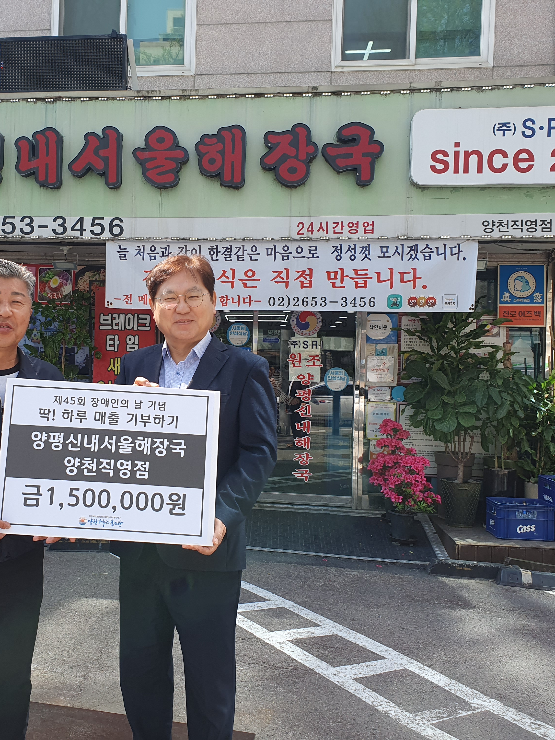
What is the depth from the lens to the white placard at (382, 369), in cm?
713.0
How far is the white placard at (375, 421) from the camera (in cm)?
713.0
